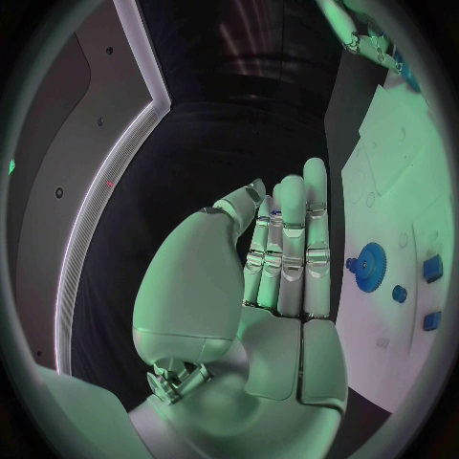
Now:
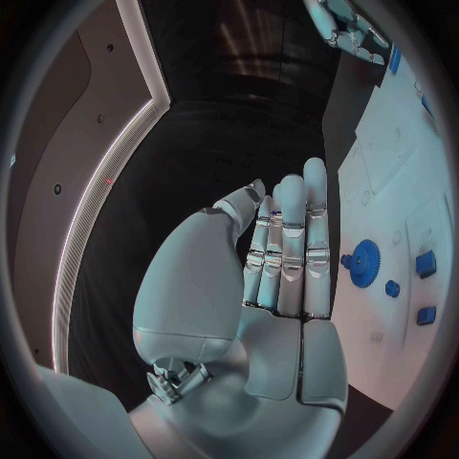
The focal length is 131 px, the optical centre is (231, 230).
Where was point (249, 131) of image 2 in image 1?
[250, 131]
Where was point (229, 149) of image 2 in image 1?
[230, 150]
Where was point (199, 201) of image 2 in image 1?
[199, 201]
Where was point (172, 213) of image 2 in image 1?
[173, 215]
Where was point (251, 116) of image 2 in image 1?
[251, 116]
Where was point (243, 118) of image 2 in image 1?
[244, 118]
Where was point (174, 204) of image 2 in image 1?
[175, 205]
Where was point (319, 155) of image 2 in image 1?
[320, 155]
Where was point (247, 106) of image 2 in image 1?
[248, 106]
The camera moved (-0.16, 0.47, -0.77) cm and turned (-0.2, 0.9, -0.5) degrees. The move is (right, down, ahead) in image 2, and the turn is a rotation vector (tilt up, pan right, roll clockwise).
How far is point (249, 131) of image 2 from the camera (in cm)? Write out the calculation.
In image 1: (250, 131)
Lens distortion: too large to triangulate
Depth ~ 97.1 cm
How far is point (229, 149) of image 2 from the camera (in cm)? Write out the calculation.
In image 1: (230, 150)
Lens distortion: too large to triangulate
Depth ~ 93.3 cm
